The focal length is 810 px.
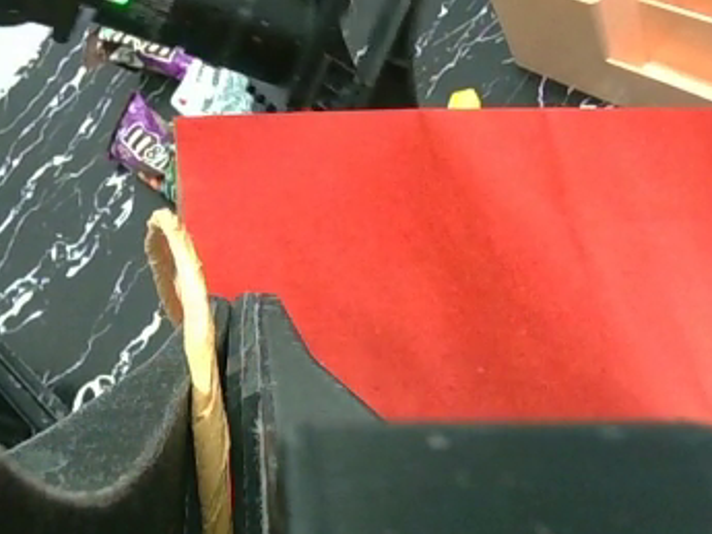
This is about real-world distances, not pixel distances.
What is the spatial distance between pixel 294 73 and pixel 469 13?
212 millimetres

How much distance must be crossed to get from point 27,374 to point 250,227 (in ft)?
1.357

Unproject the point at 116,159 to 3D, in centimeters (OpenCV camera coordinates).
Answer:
(-19.4, -8.7, 64.1)

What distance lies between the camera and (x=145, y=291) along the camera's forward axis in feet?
1.863

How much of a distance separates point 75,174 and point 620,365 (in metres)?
0.544

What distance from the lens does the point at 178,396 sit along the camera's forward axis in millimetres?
92

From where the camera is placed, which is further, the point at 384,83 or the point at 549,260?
the point at 384,83

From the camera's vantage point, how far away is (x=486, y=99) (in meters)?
0.528

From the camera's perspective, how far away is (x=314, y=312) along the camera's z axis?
0.217 meters

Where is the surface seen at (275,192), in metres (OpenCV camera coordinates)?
(-0.024, -0.022, 0.241)

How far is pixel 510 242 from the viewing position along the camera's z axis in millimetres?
247

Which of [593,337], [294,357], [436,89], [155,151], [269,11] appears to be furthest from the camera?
[155,151]

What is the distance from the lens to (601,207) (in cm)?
26.1

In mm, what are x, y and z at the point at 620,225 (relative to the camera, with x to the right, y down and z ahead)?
(81, -13, 258)

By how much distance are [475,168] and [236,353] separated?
0.167 metres

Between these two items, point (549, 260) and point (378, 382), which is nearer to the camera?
point (378, 382)

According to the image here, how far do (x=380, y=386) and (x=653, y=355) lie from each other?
8.0cm

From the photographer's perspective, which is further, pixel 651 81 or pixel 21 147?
pixel 21 147

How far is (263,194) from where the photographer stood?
240mm

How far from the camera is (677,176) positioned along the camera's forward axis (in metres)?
0.275

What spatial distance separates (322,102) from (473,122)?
15.7 cm

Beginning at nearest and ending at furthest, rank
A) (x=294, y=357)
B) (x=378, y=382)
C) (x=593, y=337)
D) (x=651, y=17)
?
1. (x=294, y=357)
2. (x=378, y=382)
3. (x=593, y=337)
4. (x=651, y=17)

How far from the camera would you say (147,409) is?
0.088 meters
